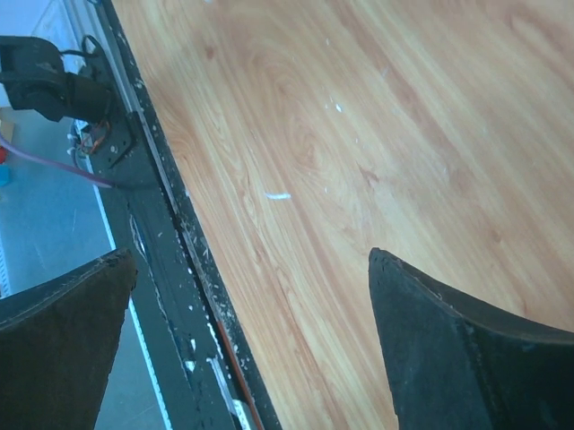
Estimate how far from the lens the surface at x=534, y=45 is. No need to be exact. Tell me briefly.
Estimated at 29 cm.

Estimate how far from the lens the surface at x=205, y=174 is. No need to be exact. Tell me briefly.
Estimated at 46 cm.

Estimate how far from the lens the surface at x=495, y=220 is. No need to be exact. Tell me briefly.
Estimated at 30 cm.

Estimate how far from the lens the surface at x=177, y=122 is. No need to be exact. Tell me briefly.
Estimated at 49 cm.

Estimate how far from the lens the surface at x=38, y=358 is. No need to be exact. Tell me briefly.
Estimated at 8 cm.

